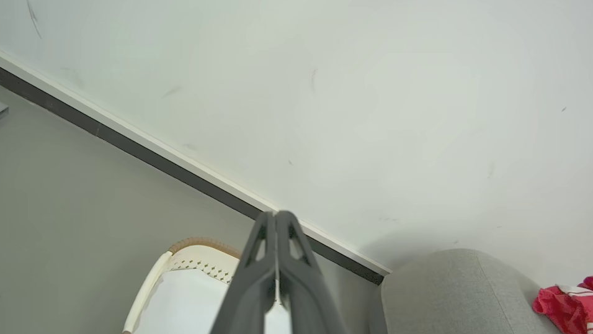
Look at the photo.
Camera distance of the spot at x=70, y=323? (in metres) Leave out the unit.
0.389
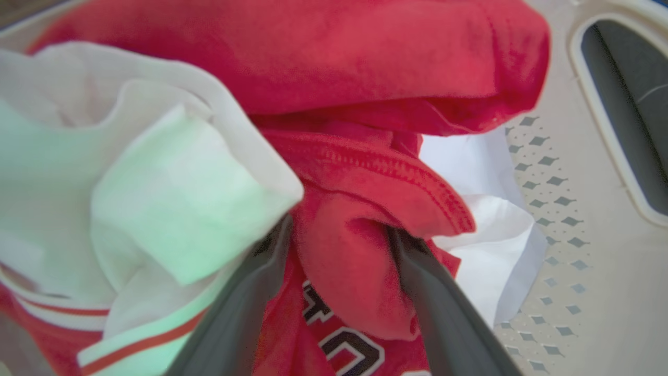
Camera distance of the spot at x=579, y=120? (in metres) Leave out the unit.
0.120
